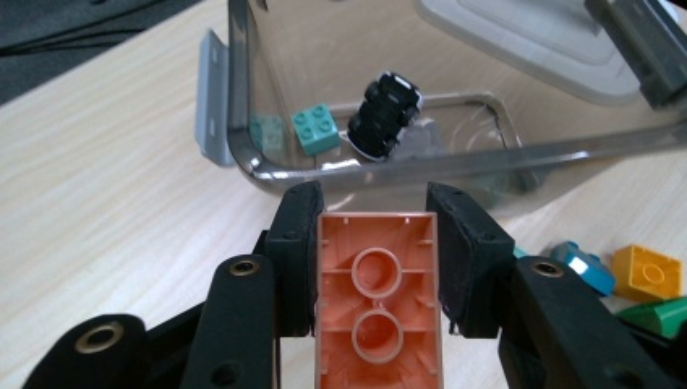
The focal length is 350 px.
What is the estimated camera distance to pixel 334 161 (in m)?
0.298

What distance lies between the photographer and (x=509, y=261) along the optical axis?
7.3 cm

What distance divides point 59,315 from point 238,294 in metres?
0.269

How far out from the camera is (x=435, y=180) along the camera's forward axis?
0.149 meters

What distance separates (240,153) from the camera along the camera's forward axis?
0.154 metres

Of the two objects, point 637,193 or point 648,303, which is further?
point 637,193

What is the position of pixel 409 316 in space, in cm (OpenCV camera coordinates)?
(1.6, 2.9, 8.4)

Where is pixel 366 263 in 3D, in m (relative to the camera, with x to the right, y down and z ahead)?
(0.006, 0.017, 0.086)

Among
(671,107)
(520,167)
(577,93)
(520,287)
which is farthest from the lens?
(577,93)

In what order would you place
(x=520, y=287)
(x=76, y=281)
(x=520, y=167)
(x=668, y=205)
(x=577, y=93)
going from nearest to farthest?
1. (x=520, y=287)
2. (x=520, y=167)
3. (x=76, y=281)
4. (x=668, y=205)
5. (x=577, y=93)

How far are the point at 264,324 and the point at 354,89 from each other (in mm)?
303

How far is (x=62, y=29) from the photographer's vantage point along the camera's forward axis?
126.3 cm

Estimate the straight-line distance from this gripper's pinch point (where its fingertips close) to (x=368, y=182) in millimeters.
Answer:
33

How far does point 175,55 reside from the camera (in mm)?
356

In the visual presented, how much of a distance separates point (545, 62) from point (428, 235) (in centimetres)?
33.2

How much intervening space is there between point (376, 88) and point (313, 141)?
65mm

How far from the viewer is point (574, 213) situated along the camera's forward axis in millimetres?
279

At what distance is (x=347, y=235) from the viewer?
0.087m

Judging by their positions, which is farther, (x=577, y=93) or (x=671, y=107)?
(x=577, y=93)

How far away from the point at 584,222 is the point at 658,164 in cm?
9.5

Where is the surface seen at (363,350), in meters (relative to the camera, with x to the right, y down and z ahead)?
(0.005, 0.036, 0.080)

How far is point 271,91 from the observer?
0.247 m

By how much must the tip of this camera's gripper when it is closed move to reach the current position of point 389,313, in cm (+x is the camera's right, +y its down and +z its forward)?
(0.1, 2.0, -3.2)

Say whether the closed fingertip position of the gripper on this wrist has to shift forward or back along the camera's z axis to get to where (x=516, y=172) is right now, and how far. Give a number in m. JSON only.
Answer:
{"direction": "forward", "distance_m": 0.038}

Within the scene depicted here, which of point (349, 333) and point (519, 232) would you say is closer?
point (349, 333)

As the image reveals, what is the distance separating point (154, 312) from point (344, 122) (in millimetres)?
212

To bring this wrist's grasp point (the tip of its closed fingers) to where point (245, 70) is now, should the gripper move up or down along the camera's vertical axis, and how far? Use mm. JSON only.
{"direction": "up", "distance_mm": 72}
